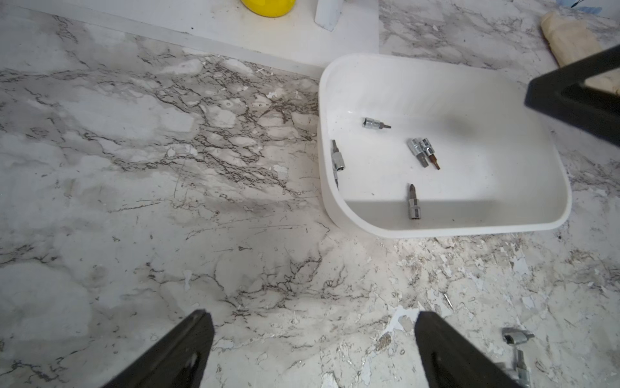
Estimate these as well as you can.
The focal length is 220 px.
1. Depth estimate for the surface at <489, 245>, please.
249 mm
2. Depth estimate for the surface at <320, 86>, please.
184 mm
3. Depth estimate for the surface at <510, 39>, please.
375 mm
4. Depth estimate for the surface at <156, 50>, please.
234 mm
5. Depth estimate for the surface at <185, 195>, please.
200 mm
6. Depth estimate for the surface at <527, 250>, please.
258 mm
